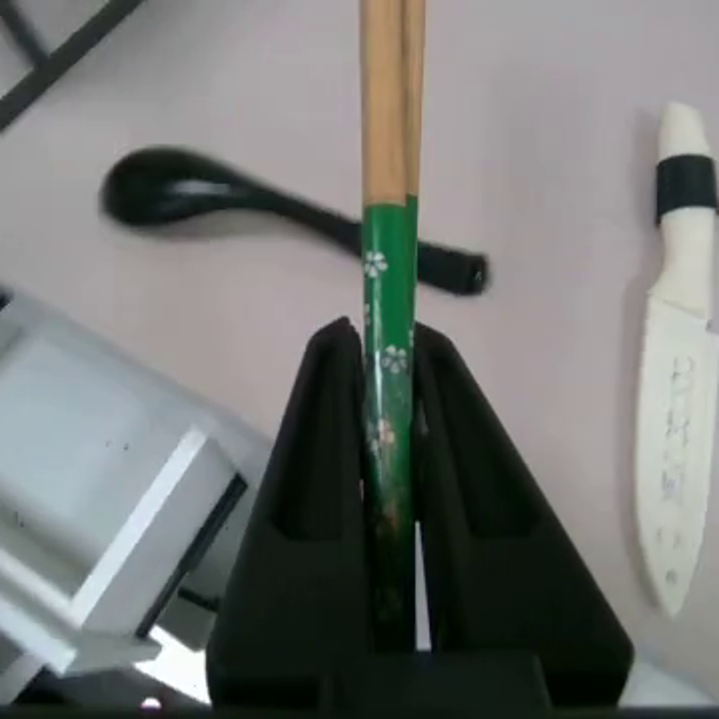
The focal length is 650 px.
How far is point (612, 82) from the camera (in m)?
0.272
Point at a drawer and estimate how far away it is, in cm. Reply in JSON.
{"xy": [14, 458], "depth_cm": 66.7}
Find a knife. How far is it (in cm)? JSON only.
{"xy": [682, 342], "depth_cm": 21.5}
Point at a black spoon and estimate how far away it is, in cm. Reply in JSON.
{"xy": [166, 186], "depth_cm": 24.1}
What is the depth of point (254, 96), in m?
0.276
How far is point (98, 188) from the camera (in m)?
0.260
